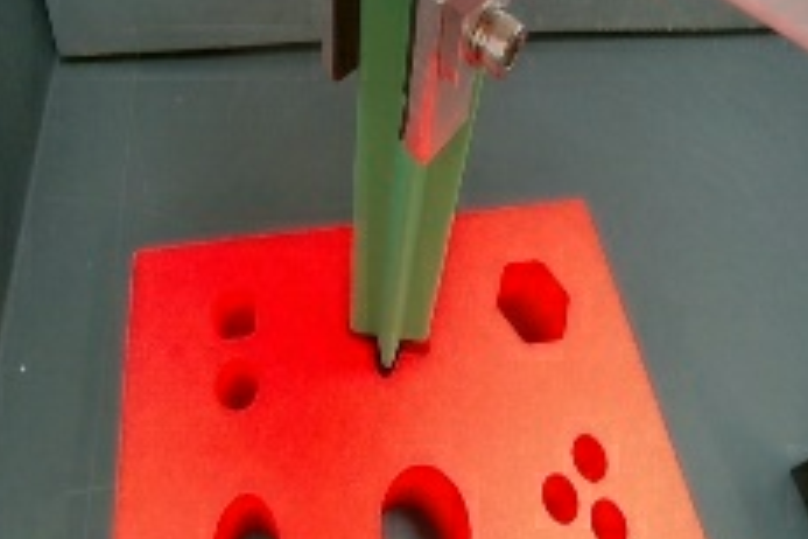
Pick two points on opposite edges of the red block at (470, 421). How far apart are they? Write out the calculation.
Actual size ≈ 23.1 cm
Edge pixels: (124, 421), (662, 421)
Apparent size = 662 - 124 = 538 px
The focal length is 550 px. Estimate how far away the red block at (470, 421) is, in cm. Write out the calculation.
Distance = focal length × actual size / apparent size = 550 × 23.1 / 538 = 23.6 cm
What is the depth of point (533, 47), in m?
0.423
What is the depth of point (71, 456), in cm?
26.3
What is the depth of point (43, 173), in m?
0.337
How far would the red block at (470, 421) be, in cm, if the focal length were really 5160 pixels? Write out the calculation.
Distance = focal length × actual size / apparent size = 5160 × 23.1 / 538 = 221.6 cm
